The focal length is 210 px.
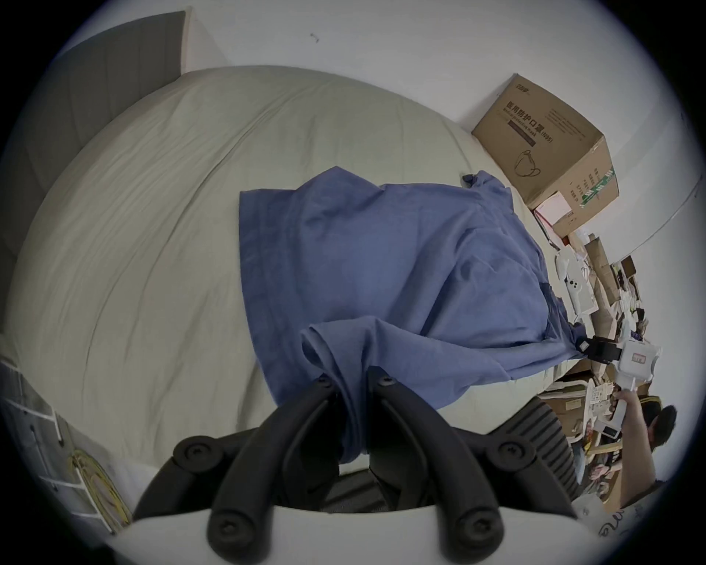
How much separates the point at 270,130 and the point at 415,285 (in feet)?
1.053

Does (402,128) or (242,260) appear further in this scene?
(402,128)

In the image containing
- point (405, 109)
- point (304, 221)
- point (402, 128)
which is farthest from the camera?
point (405, 109)

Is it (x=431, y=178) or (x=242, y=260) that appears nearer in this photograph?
(x=242, y=260)

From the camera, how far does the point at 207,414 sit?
0.356ft

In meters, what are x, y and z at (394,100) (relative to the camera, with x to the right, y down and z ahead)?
(0.157, -0.690, 0.583)

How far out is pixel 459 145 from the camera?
56.2 cm

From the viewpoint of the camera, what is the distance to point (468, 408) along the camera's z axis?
18.2cm

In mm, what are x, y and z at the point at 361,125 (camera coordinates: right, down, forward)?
(18, -331, 358)

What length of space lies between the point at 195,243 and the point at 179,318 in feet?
0.233

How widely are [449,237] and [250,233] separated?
237 millimetres

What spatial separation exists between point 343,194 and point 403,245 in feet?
0.302

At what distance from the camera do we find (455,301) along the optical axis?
8.24 inches

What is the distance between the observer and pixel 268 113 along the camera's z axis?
0.945 ft

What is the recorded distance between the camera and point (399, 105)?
22.44 inches

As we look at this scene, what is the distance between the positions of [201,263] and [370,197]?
19.9 cm

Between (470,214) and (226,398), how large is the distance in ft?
1.321

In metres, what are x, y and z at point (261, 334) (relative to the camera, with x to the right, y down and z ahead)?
(-0.071, 0.039, 0.149)

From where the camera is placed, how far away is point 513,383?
0.216 m

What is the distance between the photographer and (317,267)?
0.183 m

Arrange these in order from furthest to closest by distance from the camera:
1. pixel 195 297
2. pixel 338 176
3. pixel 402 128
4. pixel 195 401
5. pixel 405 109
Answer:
1. pixel 405 109
2. pixel 402 128
3. pixel 338 176
4. pixel 195 297
5. pixel 195 401

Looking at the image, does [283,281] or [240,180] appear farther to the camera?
[240,180]

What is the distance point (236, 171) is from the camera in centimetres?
20.6
